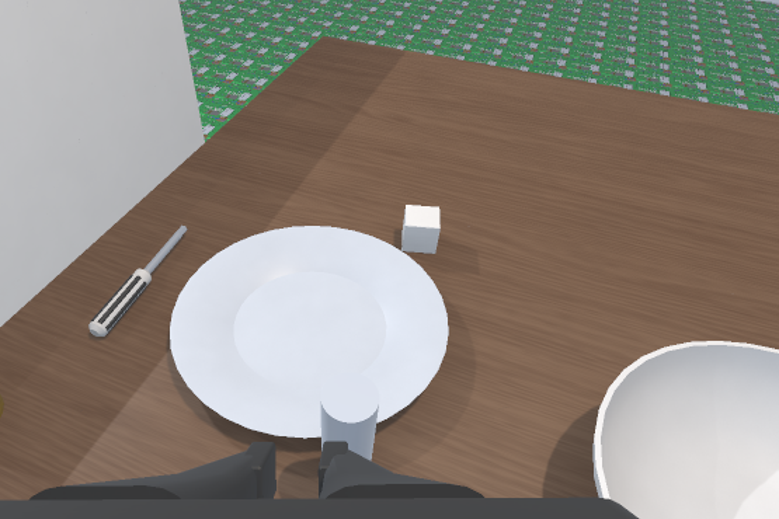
1. Find: distance between gripper tips and the plate at 306,326. Measure in cm. Answer in JSON.
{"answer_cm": 22.1}
2. Looking at this frame, should the TCP go left to align with the cylinder? Answer in JSON.
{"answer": false}
3. What move do the gripper fingers need, in their own frame, to reach the block in cm? Answer in JSON. Use signs: + is right and down and forward.
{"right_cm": 6.9, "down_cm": -10.5, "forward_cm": 26.3}
4. What's the sideways correction so the jaws line up with the screwdriver in cm? Answer in JSON. Count right as positive.
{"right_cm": -14.5}
5. The screwdriver - up or down from the tool axis in the wrist image? Answer in JSON.
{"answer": "up"}
6. Left or right of the gripper: the surface at 587,324? Answer in JSON.
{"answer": "right"}
